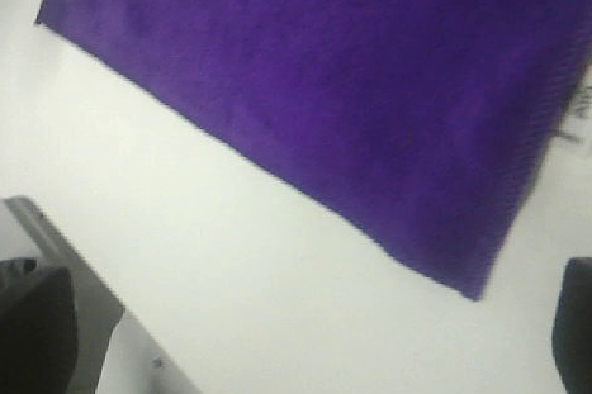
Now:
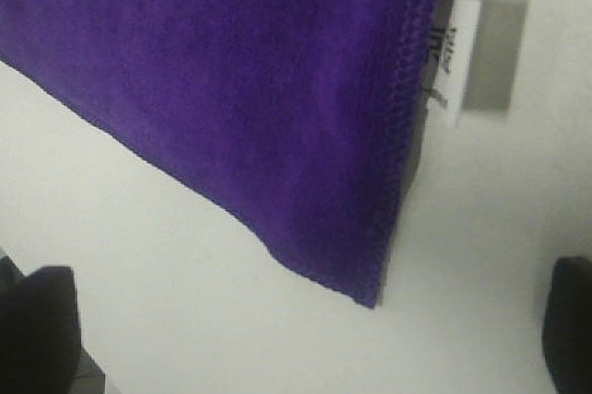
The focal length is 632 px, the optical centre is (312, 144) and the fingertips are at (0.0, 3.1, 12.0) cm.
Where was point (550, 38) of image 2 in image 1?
out of view
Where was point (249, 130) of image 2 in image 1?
[377, 149]
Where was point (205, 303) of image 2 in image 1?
[303, 296]
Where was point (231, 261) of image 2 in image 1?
[337, 259]
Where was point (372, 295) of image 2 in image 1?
[477, 291]
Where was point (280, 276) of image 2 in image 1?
[387, 274]
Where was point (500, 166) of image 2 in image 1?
out of view
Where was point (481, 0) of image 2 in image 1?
out of view
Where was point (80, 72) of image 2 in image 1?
[202, 88]
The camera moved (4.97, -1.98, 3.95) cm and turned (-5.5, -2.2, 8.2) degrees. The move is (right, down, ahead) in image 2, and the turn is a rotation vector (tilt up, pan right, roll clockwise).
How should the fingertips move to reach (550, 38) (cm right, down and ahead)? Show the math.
Same point in image 1: out of view, so can't triangulate
Depth ≈ 12.0 cm
Right of the camera = (x − centre x) × depth / focal length = (550 − 312) × 12.0 / 632 = 4.5 cm
Down from the camera = (y − centre y) × depth / focal length = (38 − 144) × 12.0 / 632 = -2.0 cm
From the fingertips = (right, down, depth) − fingertips = (4.5, -2.0, 12.0) − (0.0, 3.1, 12.0) = (4.5, -5.1, 0.0) cm
Would the fingertips close on that exact spot? no
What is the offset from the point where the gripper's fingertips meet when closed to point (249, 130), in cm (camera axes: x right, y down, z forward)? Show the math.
Same point in image 1: (377, 149)
Lens distortion: small
With the camera's turn undone = (377, 149) rotated by (5.5, 2.2, -8.2) degrees = (398, 77)
Parallax in x = 398 − 249 = 149 px
Pixels from centre = 398 − 312 = 86 px
Depth = (focal length × move right − pixels from centre × move ahead) / parallax = (632 × 4.97 − 86 × 3.95) / 149 = (3141.04 − 339.7) / 149 = 2801.34 / 149 = 18.8 cm
Right of the camera = (x − centre x) × depth / focal length = (249 − 312) × 18.8 / 632 = -1.9 cm
Down from the camera = (y − centre y) × depth / focal length = (130 − 144) × 18.8 / 632 = -0.4 cm
From the fingertips = (right, down, depth) − fingertips = (-1.9, -0.4, 18.8) − (0.0, 3.1, 12.0) = (-1.9, -3.5, 6.8) cm
Would the fingertips close on that exact spot? no
